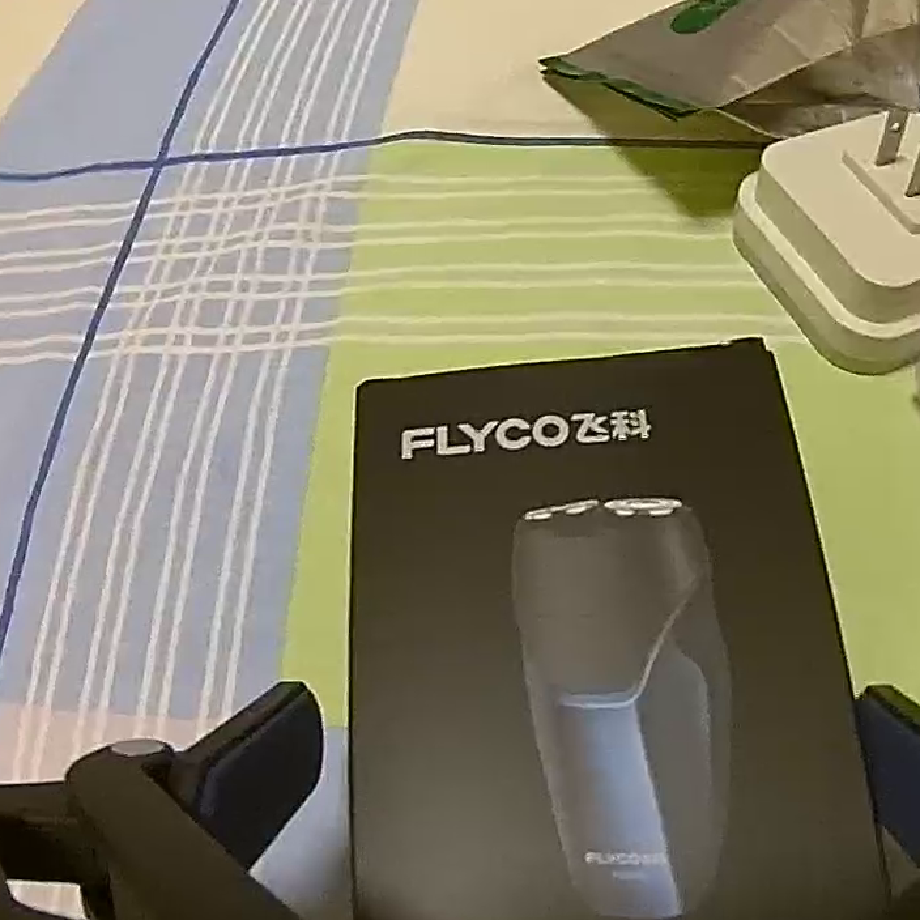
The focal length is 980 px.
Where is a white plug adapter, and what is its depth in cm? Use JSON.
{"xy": [870, 226], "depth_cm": 22.4}
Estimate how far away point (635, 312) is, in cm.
24.3
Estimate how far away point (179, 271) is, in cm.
25.3
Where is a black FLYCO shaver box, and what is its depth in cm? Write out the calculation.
Location: (609, 757)
Edges: (350, 700), (841, 648)
Size in pixels = √((841 - 350)² + (700 - 648)²) = 494 px
Real size ≈ 7.1 cm
Distance = focal length · real size / size in pixels = 980 · 7.1 / 494 = 14.1 cm
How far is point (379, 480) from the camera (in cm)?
15.3
